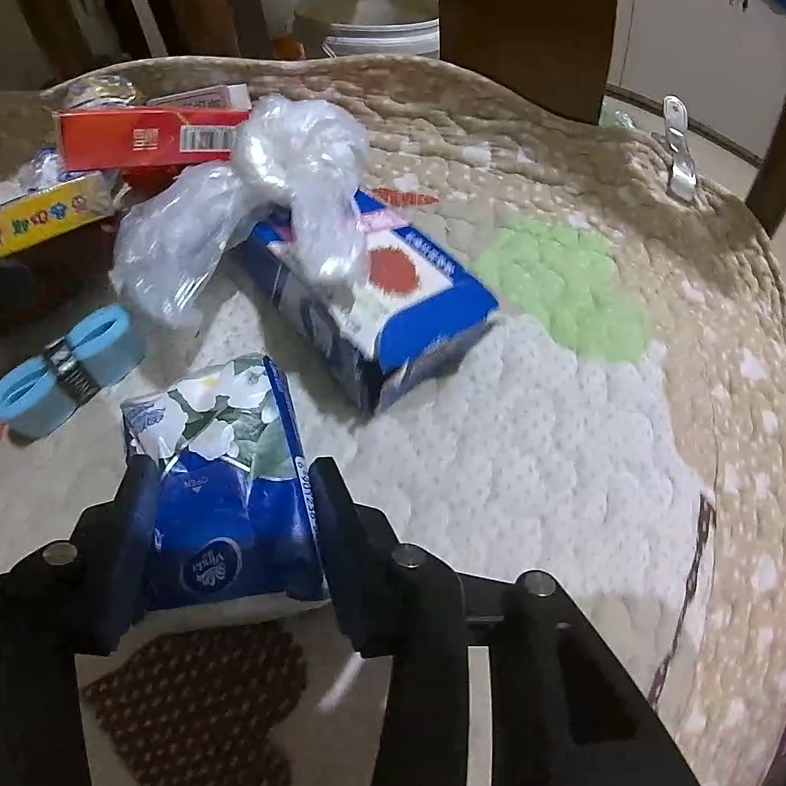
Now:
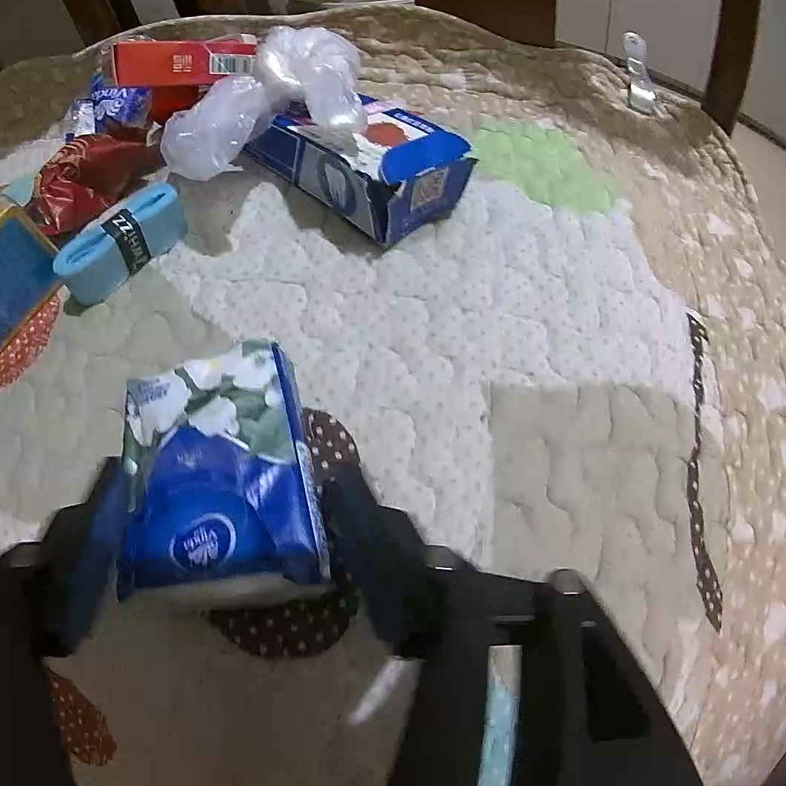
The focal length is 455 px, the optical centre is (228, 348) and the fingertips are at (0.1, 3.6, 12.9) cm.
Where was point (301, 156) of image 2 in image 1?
[282, 281]
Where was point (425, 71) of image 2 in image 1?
[444, 141]
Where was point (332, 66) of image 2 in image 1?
[333, 158]
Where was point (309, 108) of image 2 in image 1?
[296, 228]
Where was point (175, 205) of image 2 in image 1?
[126, 335]
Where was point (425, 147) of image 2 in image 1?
[439, 310]
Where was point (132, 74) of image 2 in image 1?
[83, 154]
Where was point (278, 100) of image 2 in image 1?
[259, 205]
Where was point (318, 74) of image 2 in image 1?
[312, 174]
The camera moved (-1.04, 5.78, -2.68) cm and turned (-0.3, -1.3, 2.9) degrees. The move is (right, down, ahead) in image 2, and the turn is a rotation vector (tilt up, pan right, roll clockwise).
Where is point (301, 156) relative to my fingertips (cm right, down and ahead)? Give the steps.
Same point in image 1: (282, 281)
Lens distortion: too large to triangulate
Estimated depth ≈ 18.0 cm
Right of the camera ≈ 3.1 cm
Down from the camera ≈ -8.2 cm
Offset = (right, down, depth) - fingertips = (3.1, -8.2, 18.0) - (0.1, 3.6, 12.9) = (3.0, -11.8, 5.1) cm
Between the fingers? no
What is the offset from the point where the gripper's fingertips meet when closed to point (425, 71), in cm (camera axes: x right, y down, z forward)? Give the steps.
Same point in image 1: (444, 141)
Lens distortion: too large to triangulate
Estimated depth ≈ 22.8 cm
Right of the camera ≈ 12.4 cm
Down from the camera ≈ -17.5 cm
Offset = (right, down, depth) - fingertips = (12.4, -17.5, 22.8) - (0.1, 3.6, 12.9) = (12.3, -21.1, 9.9) cm
Between the fingers? no
